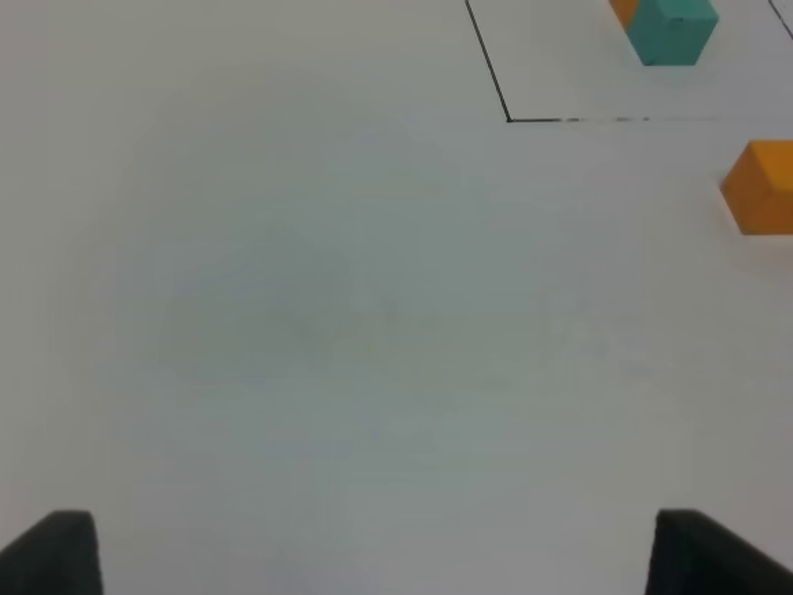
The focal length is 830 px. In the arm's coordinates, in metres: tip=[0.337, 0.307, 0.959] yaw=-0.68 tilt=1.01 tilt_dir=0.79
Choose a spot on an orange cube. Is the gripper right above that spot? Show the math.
Orange cube: at (757, 186)
Where the gripper would land: below the image
Gap right in the image ≈ 0.258 m
Gap up in the image ≈ 0.295 m
Image right, in the arm's axes = (cos(yaw), sin(yaw)) = (cos(-0.68), sin(-0.68)) = (0.778, -0.629)
Image up, in the arm's axes = (-sin(yaw), cos(yaw)) = (0.629, 0.778)
Move = gap right · image right + gap up · image up = 0.258 · (0.778, -0.629) + 0.295 · (0.629, 0.778) = (0.386, 0.067) m
New position = tip + move = (0.337, 0.307) + (0.386, 0.067) = (0.723, 0.374) m
Length of the move = √(0.386² + 0.067²) = 0.392 m
Lined up (within 0.02 m)? 0.392 ≥ 0.02, so no
